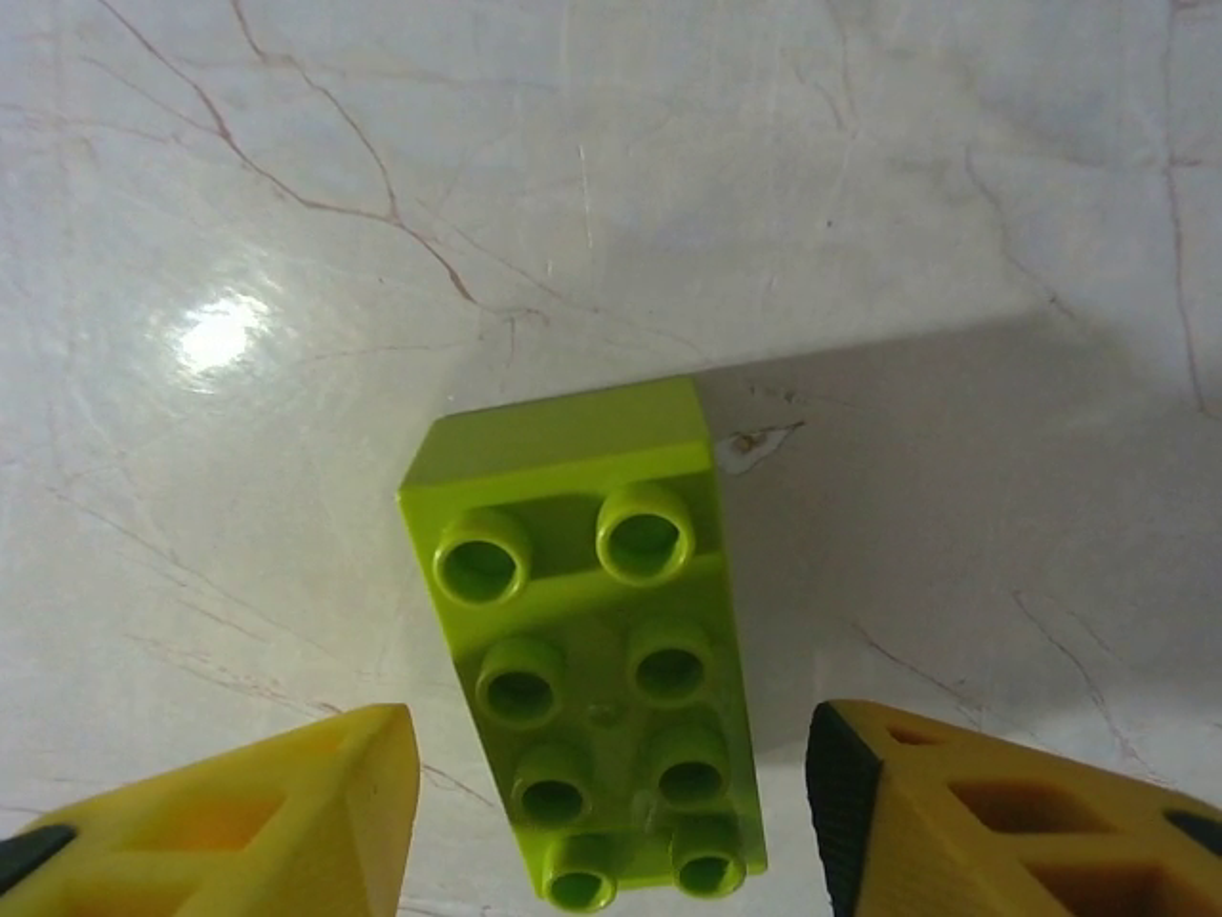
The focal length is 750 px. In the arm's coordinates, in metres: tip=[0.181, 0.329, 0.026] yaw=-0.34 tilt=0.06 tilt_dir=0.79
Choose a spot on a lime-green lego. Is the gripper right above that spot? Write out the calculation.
Lime-green lego: at (562, 516)
Spot straight below the gripper: (614, 744)
Offset right in the picture ≈ -0.005 m
Offset up in the picture ≈ 0.035 m
Picture right, in the arm's axes = (cos(yaw), sin(yaw)) = (cos(-0.34), sin(-0.34)) = (0.943, -0.333)
Picture up, in the arm's axes = (-sin(yaw), cos(yaw)) = (0.333, 0.943)
Move = offset right × picture right + offset up × picture up = -0.005 × (0.943, -0.333) + 0.035 × (0.333, 0.943) = (0.007, 0.035) m
Target = tip + move = (0.181, 0.329) + (0.007, 0.035) = (0.188, 0.364) m
Distance to move = √(0.007² + 0.035²) = 0.036 m
Lined up (within 0.02 m)? 0.036 ≥ 0.02, so no
